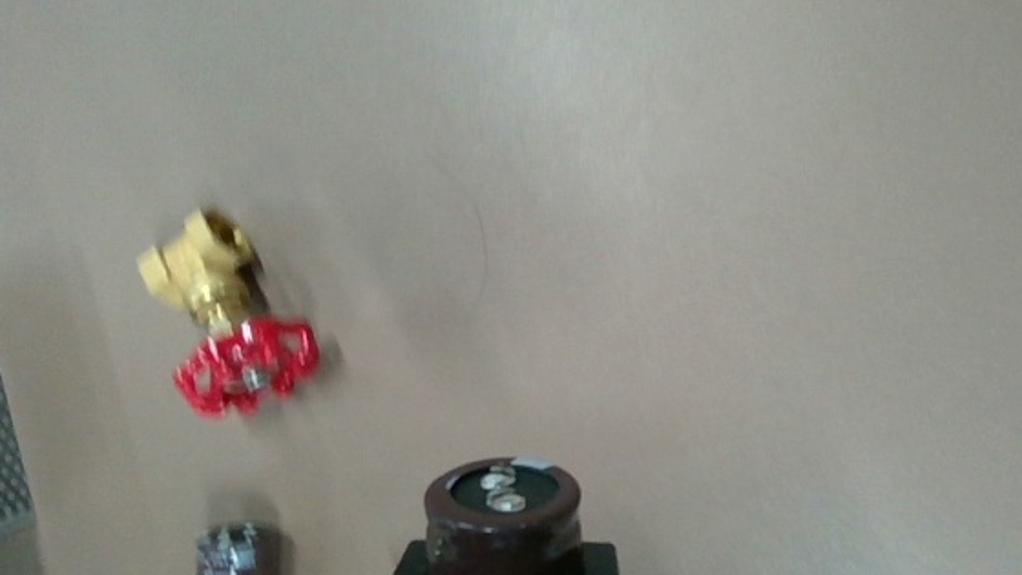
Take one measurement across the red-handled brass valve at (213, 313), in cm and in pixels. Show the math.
Physical size ≈ 6.8 cm
Opposite edges: (166, 246), (268, 391)
Size in the image = √((268 - 166)² + (391 - 246)²) = 177 px
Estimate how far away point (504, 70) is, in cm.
26.5
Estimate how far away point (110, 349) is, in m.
0.295
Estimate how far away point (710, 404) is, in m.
0.266
